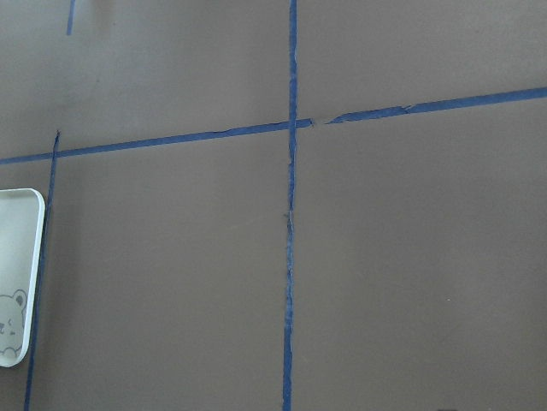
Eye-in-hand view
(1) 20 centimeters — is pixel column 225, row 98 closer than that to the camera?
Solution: no
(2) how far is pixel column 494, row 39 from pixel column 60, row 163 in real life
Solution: 60.6 centimeters
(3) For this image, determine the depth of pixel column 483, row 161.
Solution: 38.6 centimeters
